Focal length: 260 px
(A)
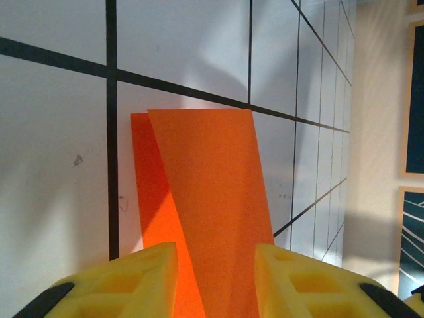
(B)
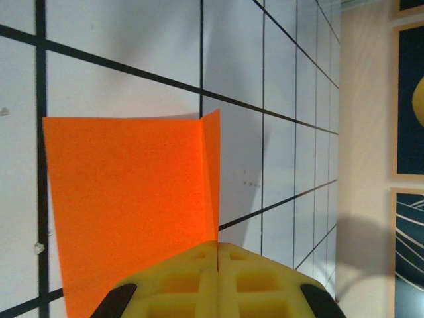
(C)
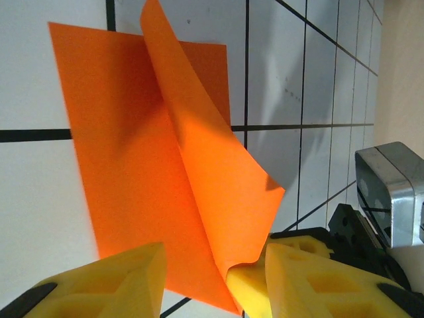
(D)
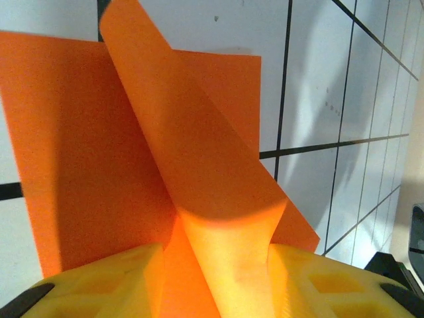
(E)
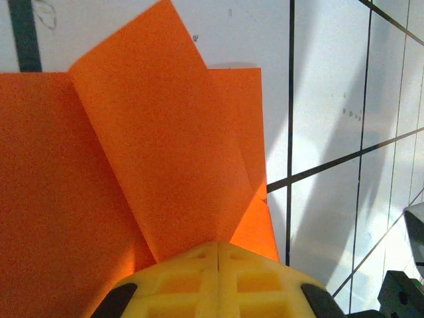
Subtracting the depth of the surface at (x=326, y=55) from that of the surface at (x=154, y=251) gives -0.06 m.
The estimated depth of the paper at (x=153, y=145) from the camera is 0.07 m.
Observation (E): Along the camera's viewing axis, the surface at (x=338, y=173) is 0.17 m out.
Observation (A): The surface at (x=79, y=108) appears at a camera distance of 0.08 m.
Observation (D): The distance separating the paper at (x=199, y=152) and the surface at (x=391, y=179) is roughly 0.47 m.
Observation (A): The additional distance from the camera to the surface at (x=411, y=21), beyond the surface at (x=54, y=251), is 0.47 m.
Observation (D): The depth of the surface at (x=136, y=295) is 0.06 m.
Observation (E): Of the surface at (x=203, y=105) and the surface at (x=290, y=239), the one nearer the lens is the surface at (x=203, y=105).
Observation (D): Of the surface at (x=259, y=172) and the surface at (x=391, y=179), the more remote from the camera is the surface at (x=391, y=179).
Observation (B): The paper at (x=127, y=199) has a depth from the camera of 0.13 m.
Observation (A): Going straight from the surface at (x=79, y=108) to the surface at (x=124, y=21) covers 0.03 m.
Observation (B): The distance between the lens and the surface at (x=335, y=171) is 0.56 m.
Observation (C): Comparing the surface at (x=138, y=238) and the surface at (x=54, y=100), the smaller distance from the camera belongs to the surface at (x=54, y=100).
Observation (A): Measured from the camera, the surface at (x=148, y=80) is 0.10 m away.
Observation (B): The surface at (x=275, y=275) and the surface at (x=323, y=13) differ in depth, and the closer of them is the surface at (x=275, y=275).
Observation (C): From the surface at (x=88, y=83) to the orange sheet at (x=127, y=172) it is 0.04 m.
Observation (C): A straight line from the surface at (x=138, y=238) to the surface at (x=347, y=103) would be 0.37 m long.
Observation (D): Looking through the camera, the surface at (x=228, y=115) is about 0.11 m away.
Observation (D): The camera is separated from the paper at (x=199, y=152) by 0.08 m.
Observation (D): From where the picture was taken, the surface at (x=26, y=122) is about 0.06 m away.
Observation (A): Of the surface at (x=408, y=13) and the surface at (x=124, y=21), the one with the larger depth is the surface at (x=408, y=13).
